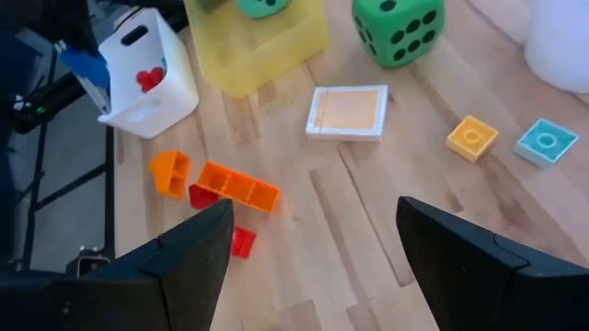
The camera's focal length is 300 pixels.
If the long orange block seen at 240,188 started tipping sideways toward the yellow block seen at 471,138, which side of the long orange block seen at 240,188, left or right as the camera sees it, would need a brace?
A. left B. right
B.
In a left-right mirrored copy of this photo, which side shows the teal block seen at 547,141, left or right?
A. left B. right
A.
Camera's-eye view: which sideways move, left or right, would carry the gripper clear of the teal block seen at 547,141?
A. right B. left
B.
If you rotated the image a full 360 degrees, which side of the green block seen at 399,26 would the long orange block seen at 240,188 be on, right or left?
A. left B. right
A.
Picture a shutter sliding up over the image from the bottom. Which gets covered first: the yellow block seen at 471,138 or the green block seen at 399,26?
A. the yellow block B. the green block
A.
A caption banner slides in from one edge of the photo. From which edge, bottom or top, must it come to cover the green block seen at 399,26 before the teal block seen at 547,141?
A. top B. bottom
A.
